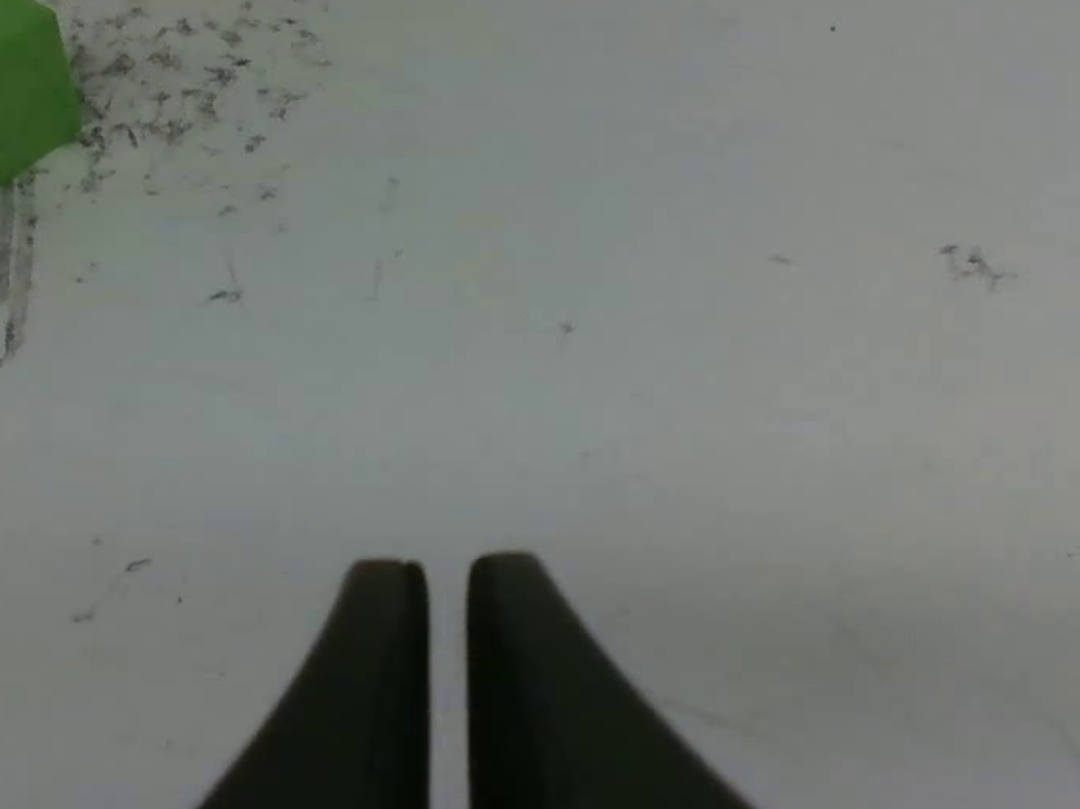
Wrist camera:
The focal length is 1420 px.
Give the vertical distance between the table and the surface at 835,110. roughly 0.0 cm
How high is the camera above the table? roughly 20.8 cm
